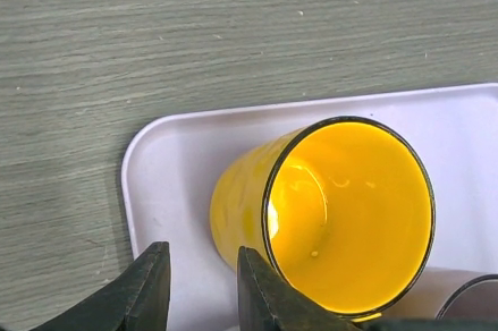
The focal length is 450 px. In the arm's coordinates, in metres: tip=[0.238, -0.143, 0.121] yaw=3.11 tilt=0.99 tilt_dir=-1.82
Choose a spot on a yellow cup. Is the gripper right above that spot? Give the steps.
Yellow cup: pixel (332, 201)
Going straight down, the gripper lands at: (143, 246)
Error right in the image ≈ 0.110 m
Error up in the image ≈ 0.027 m
Image right, in the arm's axes = (cos(yaw), sin(yaw)) = (cos(3.11), sin(3.11)) = (-1.000, 0.032)
Image up, in the arm's axes = (-sin(yaw), cos(yaw)) = (-0.032, -1.000)
Move = error right × image right + error up × image up = 0.110 × (-1.000, 0.032) + 0.027 × (-0.032, -1.000) = (-0.111, -0.023) m
Goal = tip + move = (0.238, -0.143) + (-0.111, -0.023) = (0.127, -0.166) m
Distance to move = √((-0.111)² + (-0.023)²) = 0.113 m
Lined up (within 0.02 m)? 0.113 ≥ 0.02, so no
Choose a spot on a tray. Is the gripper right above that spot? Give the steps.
Tray: pixel (471, 133)
Going straight down, the gripper lands at: (143, 246)
Error right in the image ≈ 0.240 m
Error up in the image ≈ 0.083 m
Image right, in the arm's axes = (cos(yaw), sin(yaw)) = (cos(3.11), sin(3.11)) = (-1.000, 0.032)
Image up, in the arm's axes = (-sin(yaw), cos(yaw)) = (-0.032, -1.000)
Move = error right × image right + error up × image up = 0.240 × (-1.000, 0.032) + 0.083 × (-0.032, -1.000) = (-0.243, -0.075) m
Goal = tip + move = (0.238, -0.143) + (-0.243, -0.075) = (-0.005, -0.218) m
Distance to move = √((-0.243)² + (-0.075)²) = 0.254 m
Lined up (within 0.02 m)? 0.254 ≥ 0.02, so no
